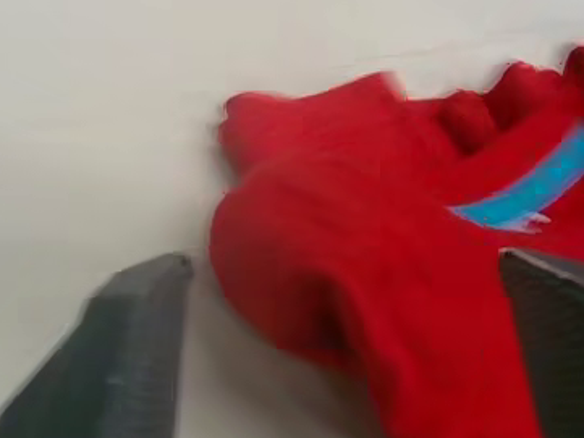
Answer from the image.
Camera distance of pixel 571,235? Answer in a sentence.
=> I'd estimate 195 mm.
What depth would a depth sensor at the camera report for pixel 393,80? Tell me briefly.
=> Around 235 mm.
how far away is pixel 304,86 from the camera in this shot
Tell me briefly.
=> Roughly 218 mm.
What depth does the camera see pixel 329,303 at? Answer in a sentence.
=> It's about 108 mm away.
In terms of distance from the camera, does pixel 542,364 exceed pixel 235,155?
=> Nope.
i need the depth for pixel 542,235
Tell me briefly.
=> Looks like 191 mm.
